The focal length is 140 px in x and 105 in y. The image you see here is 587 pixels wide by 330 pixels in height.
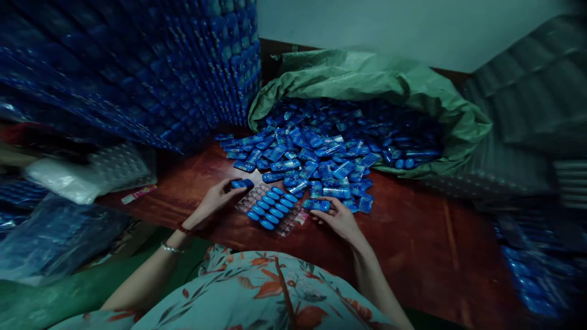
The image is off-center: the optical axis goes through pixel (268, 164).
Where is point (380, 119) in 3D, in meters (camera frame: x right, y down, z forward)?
(0.361, -0.191, 0.467)

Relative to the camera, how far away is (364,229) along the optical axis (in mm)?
386

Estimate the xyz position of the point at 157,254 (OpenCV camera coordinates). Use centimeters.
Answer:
(-20.3, 22.0, 26.4)

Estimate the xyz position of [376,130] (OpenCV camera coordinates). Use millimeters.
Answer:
(352, -146, 472)

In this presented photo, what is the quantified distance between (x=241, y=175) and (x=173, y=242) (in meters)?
0.257

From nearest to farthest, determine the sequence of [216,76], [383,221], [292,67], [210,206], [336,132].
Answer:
[210,206] → [216,76] → [383,221] → [336,132] → [292,67]

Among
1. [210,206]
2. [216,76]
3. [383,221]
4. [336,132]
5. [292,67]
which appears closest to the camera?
[210,206]

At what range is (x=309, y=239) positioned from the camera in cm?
36.8

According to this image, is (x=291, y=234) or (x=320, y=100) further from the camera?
(x=320, y=100)

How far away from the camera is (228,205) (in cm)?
41.4

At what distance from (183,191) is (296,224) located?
350 mm

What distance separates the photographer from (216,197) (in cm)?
32.1

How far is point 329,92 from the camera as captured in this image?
13.67 inches

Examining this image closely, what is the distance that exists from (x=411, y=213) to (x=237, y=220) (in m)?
0.498

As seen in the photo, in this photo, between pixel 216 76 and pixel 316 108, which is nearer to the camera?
pixel 216 76

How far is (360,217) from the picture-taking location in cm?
40.4

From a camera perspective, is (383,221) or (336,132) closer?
(383,221)

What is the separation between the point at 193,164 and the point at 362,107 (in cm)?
64.7

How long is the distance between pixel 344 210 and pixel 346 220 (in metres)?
0.027

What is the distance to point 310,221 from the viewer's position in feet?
1.299

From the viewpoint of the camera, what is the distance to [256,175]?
45.6 cm

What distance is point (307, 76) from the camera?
347 millimetres

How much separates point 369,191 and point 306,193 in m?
0.190
